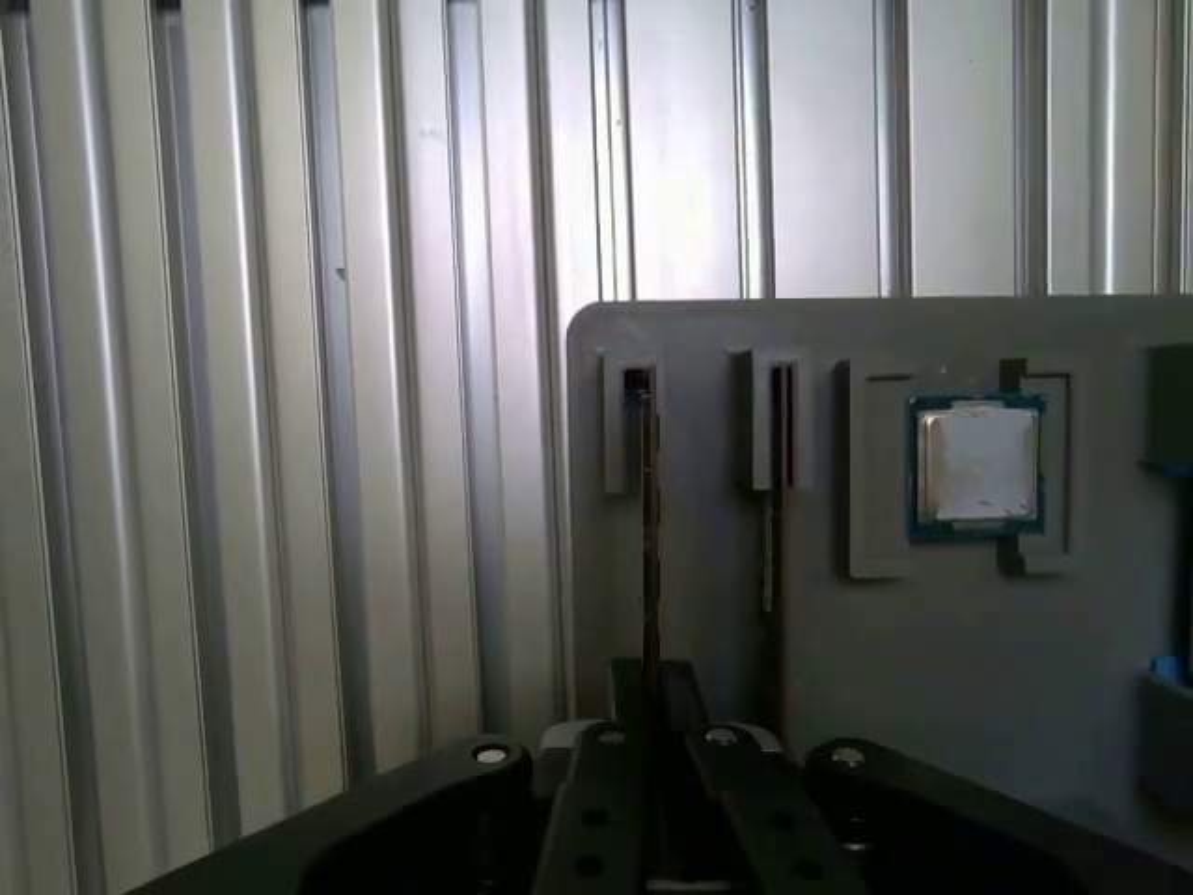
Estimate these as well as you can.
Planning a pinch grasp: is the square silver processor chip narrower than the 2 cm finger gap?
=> No.
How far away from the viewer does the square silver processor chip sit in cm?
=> It's about 19.3 cm away.
